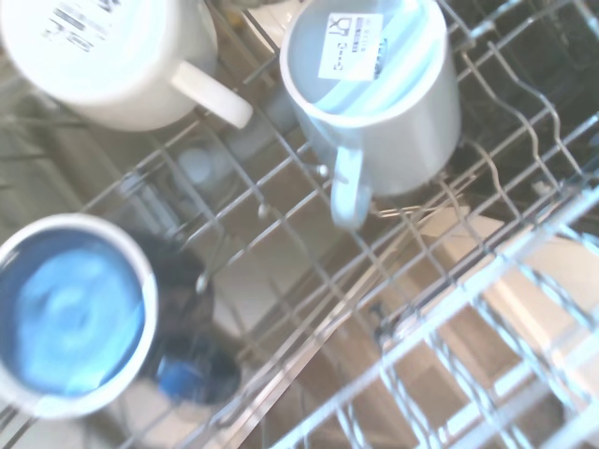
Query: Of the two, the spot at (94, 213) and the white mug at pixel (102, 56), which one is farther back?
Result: The spot at (94, 213).
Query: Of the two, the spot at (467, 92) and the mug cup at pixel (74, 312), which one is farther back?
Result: The spot at (467, 92).
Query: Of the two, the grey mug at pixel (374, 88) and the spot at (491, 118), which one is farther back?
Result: The spot at (491, 118).
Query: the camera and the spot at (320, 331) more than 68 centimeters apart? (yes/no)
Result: No.
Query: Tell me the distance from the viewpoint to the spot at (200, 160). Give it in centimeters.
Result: Roughly 38.4 centimeters.
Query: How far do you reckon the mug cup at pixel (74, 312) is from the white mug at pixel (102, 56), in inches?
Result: Roughly 5.0 inches.
